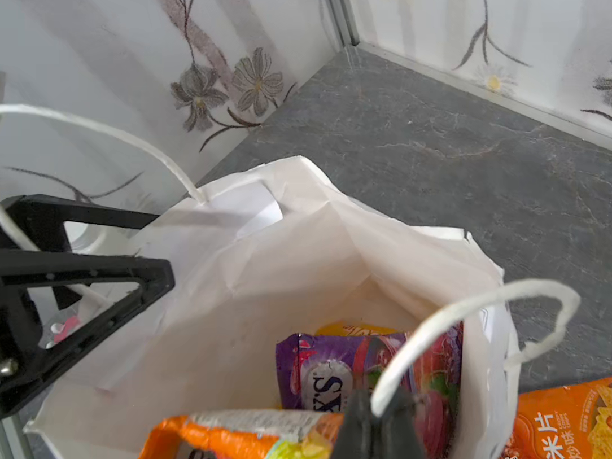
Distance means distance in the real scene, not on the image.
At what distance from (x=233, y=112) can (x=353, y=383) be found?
0.560 m

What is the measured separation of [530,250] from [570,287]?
0.180ft

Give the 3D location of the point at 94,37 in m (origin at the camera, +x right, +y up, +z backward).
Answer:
(-0.258, 0.228, -0.517)

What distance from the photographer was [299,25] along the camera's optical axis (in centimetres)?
67.3

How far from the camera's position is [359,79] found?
651mm

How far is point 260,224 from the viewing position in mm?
267

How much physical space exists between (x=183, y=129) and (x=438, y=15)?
0.440m

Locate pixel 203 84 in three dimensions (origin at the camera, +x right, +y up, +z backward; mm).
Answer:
(-157, 218, -633)

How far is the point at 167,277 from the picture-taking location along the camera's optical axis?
21.7 centimetres

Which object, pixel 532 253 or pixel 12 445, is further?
pixel 12 445

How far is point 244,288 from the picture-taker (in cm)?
29.8

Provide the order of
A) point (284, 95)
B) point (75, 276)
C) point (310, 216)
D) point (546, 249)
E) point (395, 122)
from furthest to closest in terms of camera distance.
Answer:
point (284, 95) → point (395, 122) → point (546, 249) → point (310, 216) → point (75, 276)

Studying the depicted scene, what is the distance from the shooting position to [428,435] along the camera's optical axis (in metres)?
0.198

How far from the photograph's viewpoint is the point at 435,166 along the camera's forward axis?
0.511 meters

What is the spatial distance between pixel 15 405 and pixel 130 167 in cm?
48.4

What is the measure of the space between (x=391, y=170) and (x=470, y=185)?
0.370ft

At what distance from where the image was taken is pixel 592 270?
0.378 meters

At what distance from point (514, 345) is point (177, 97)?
0.590 meters

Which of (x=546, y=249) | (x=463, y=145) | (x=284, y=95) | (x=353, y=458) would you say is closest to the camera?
(x=353, y=458)

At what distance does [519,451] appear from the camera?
323 mm

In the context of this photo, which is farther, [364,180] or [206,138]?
[206,138]

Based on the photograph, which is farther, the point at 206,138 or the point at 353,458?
the point at 206,138

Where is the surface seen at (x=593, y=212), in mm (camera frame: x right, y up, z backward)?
(341, 17, -403)
